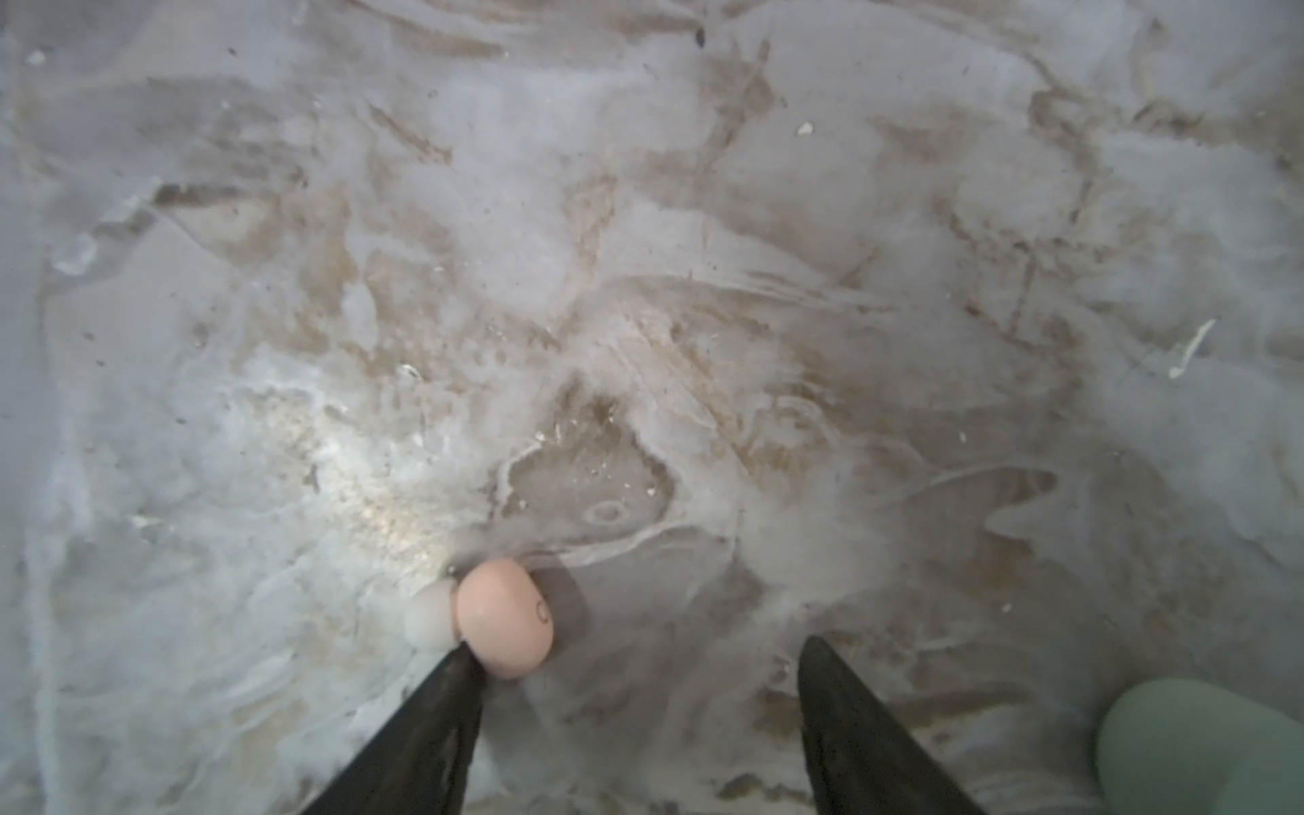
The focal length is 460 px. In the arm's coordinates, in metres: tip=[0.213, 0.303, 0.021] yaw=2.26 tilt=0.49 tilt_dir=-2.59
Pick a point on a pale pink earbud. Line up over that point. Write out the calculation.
Pale pink earbud: at (491, 612)
Where the gripper would land: (635, 647)
Error right in the image ≈ -0.029 m
Error up in the image ≈ 0.012 m
Image right, in the arm's axes = (cos(yaw), sin(yaw)) = (cos(2.26), sin(2.26)) = (-0.636, 0.772)
Image up, in the arm's axes = (-sin(yaw), cos(yaw)) = (-0.772, -0.636)
Move = error right × image right + error up × image up = -0.029 × (-0.636, 0.772) + 0.012 × (-0.772, -0.636) = (0.009, -0.030) m
Target = tip + move = (0.213, 0.303) + (0.009, -0.030) = (0.222, 0.273) m
Distance to move = √(0.009² + (-0.030)²) = 0.031 m
Lined up before the move (within 0.02 m)? 0.031 ≥ 0.02, so no
